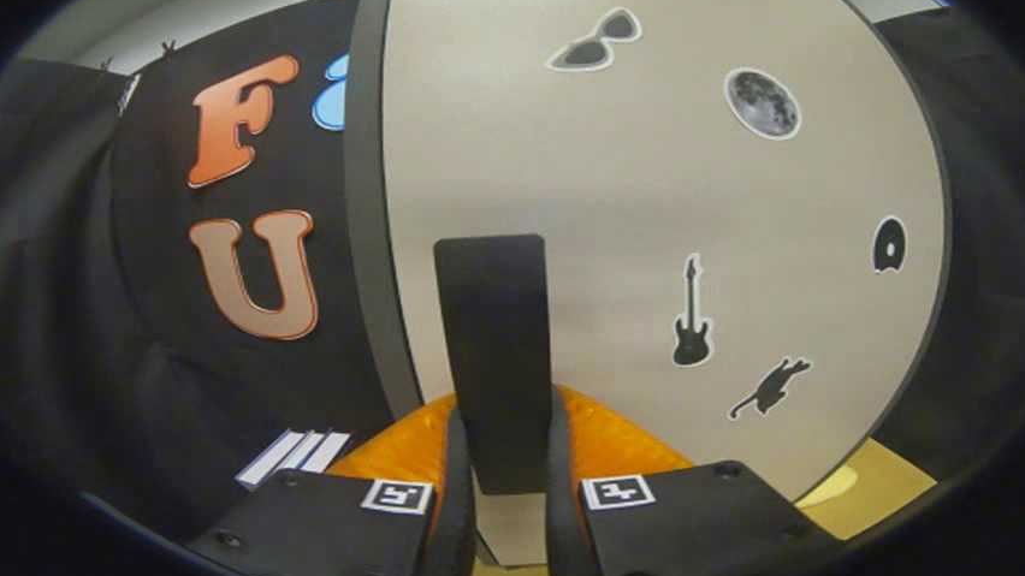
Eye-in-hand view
width across the black upright handle - 2.9 centimeters
farther target (the white cabinet door, the black upright handle) - the white cabinet door
